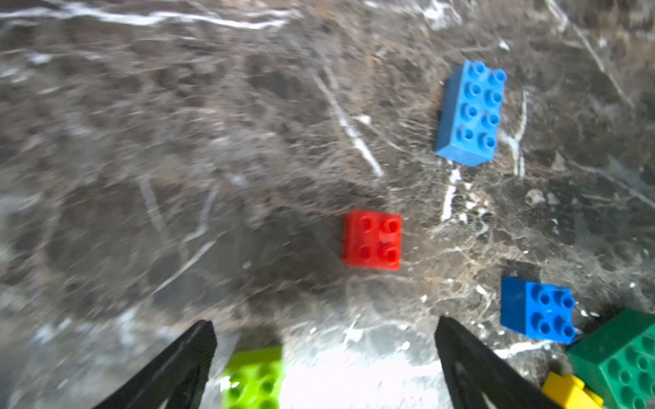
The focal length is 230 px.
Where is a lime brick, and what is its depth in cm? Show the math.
Position in the image: (253, 371)
Edge pixels: (221, 377), (283, 377)
Span in pixels = 283 − 221 = 62 px
Real span ≈ 3.2 cm
Distance from the camera = focal length × real span ÷ span in pixels = 230 × 3.2 ÷ 62 = 11.9 cm
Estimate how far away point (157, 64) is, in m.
0.160
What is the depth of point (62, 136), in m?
0.146
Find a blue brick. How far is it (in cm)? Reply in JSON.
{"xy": [467, 142], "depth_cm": 15.5}
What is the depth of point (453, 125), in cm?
15.8
